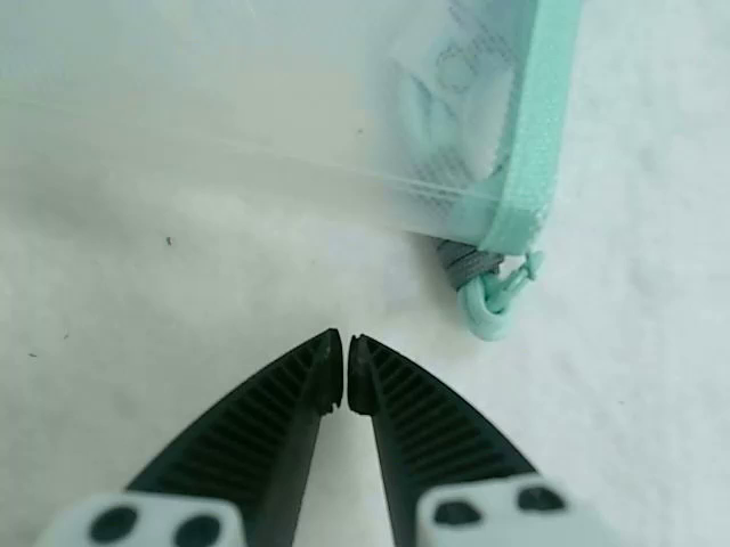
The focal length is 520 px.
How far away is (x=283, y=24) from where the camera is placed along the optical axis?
167 mm

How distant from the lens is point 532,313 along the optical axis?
16.7 centimetres

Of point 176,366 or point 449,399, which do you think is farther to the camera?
point 176,366

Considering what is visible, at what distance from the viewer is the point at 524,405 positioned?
0.531ft

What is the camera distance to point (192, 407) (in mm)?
150

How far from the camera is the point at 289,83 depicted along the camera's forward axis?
6.50 inches

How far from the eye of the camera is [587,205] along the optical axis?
176 mm

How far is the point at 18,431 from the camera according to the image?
14.8cm

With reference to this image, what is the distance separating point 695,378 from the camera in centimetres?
16.8

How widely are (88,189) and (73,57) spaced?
43 millimetres

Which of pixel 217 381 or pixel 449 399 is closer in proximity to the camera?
pixel 449 399

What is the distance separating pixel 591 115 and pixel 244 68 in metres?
0.12

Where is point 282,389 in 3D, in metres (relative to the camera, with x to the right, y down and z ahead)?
(-0.016, 0.026, 0.110)

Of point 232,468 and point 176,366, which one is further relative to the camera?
point 176,366

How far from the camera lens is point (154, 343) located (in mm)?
152

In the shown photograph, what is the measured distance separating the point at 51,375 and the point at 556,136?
15.6cm

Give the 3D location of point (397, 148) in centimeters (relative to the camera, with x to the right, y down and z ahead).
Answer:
(1.3, -3.8, 16.7)

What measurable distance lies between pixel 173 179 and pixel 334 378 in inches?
3.19

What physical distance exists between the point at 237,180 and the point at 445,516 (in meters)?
0.12

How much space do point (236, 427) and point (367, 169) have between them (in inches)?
3.73

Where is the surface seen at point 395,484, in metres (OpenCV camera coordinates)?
(0.006, 0.037, 0.088)
